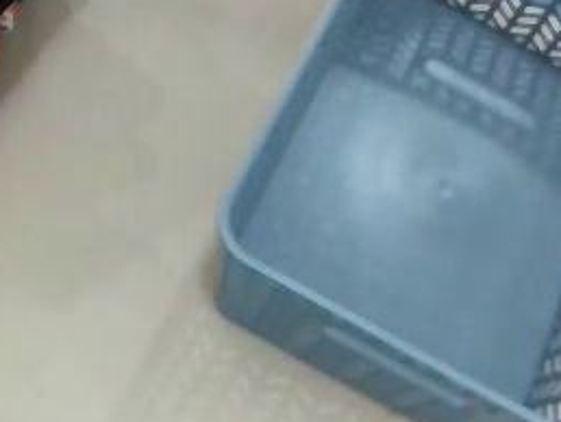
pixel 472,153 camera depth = 522 mm
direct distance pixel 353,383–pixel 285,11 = 257 mm
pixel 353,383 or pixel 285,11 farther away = pixel 285,11
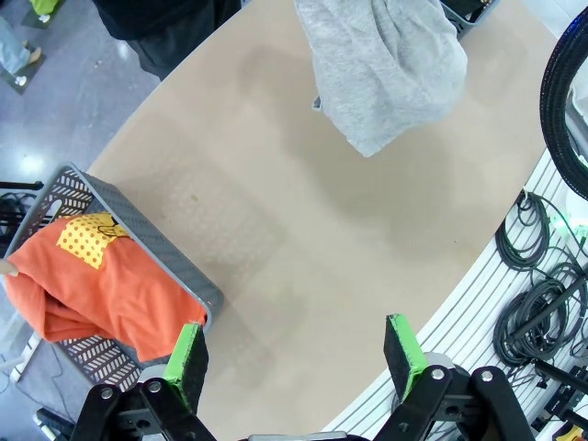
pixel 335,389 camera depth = 487 mm
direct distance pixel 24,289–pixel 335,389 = 488 mm
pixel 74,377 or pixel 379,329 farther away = pixel 74,377
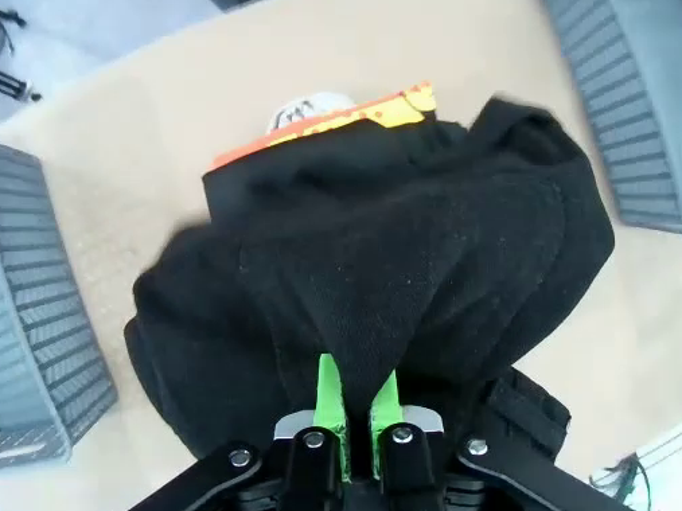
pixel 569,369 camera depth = 459 mm
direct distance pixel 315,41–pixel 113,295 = 318 mm
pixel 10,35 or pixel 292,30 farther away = pixel 10,35
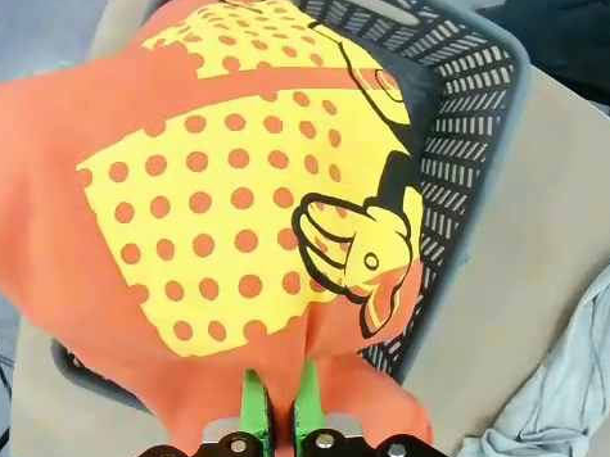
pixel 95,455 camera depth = 427 mm
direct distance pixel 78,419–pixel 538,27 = 894 mm
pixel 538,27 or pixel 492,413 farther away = pixel 538,27
